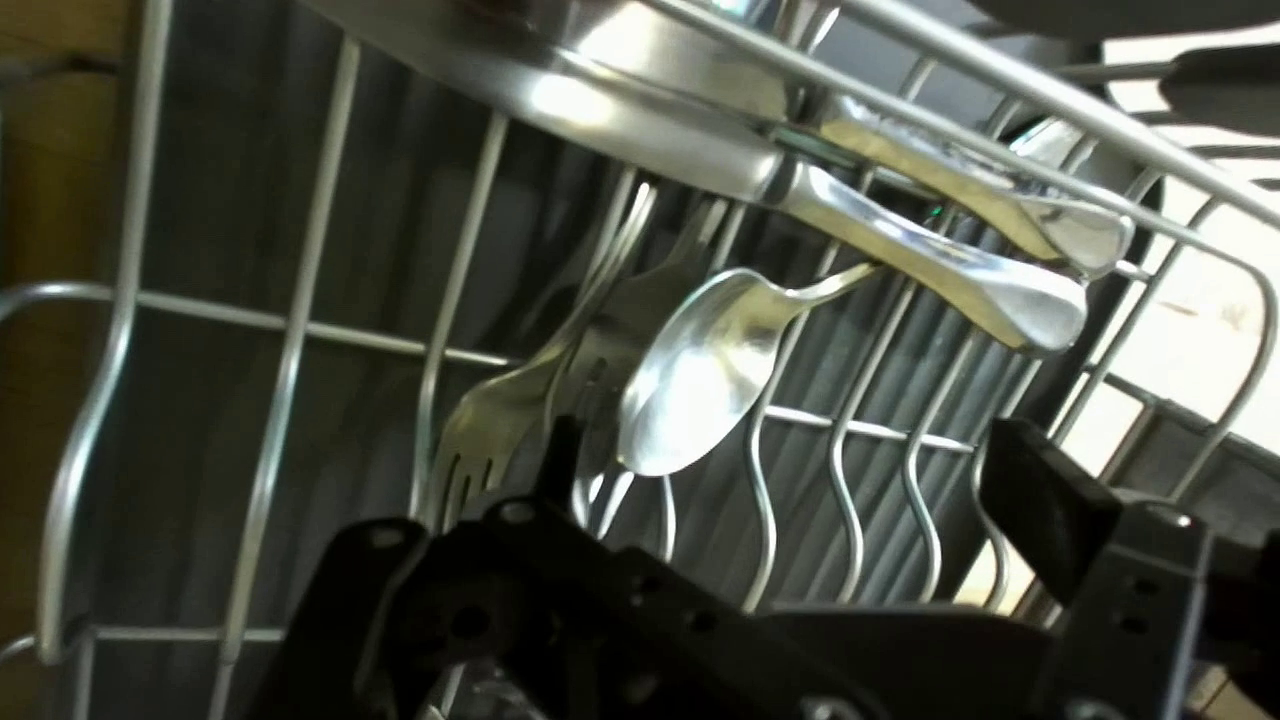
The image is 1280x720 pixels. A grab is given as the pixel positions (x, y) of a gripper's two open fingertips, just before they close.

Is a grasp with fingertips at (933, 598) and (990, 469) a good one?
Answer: No

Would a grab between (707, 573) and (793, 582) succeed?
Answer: No

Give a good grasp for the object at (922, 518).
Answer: [[865, 484], [946, 495]]

